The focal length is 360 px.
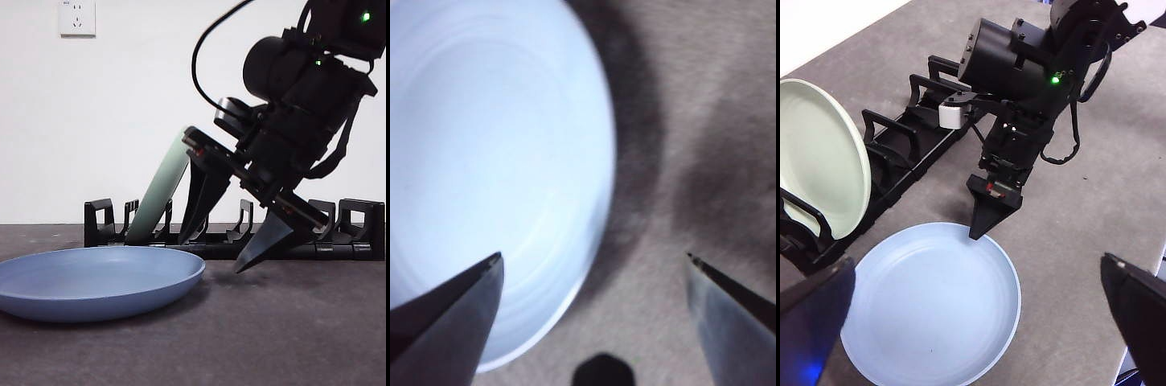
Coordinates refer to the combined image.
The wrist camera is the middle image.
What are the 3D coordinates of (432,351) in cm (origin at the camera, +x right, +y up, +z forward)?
(-3.4, -3.6, 8.4)

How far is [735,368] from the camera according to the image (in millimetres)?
96

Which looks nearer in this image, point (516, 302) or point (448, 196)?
point (516, 302)

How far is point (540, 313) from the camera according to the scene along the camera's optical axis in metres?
0.16

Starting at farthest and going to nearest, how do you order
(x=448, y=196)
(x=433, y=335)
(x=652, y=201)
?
(x=448, y=196) → (x=652, y=201) → (x=433, y=335)

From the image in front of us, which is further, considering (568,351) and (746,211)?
(568,351)

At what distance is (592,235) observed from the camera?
5.86 inches

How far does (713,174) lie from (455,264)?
14.8cm

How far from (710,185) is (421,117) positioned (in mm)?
174

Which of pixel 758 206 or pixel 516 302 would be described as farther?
pixel 516 302

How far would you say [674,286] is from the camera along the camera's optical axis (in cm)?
15.2

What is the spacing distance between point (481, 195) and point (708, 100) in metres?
0.13

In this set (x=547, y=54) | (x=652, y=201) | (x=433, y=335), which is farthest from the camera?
(x=547, y=54)

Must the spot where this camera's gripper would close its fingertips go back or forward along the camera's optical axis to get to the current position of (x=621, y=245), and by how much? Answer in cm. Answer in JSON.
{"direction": "forward", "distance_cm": 4.0}

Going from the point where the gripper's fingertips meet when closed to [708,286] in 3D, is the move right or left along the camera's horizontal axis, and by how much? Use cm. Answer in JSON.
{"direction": "right", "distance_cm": 3.2}

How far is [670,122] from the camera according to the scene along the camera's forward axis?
15.3cm

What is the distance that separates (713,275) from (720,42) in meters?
0.09

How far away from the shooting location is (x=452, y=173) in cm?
21.1

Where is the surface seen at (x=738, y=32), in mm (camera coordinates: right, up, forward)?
(61, 63, 141)

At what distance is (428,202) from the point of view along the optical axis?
0.723ft

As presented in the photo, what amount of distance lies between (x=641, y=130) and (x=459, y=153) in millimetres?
108

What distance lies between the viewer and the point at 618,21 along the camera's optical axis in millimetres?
166

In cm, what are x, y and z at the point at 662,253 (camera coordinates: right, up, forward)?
(3.4, -2.6, 15.4)

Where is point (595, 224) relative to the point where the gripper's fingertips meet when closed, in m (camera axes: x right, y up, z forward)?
(-0.001, 0.016, 0.026)

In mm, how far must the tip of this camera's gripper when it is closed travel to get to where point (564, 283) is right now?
41

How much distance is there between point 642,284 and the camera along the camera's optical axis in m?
0.16

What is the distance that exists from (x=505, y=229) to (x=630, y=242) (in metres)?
0.07
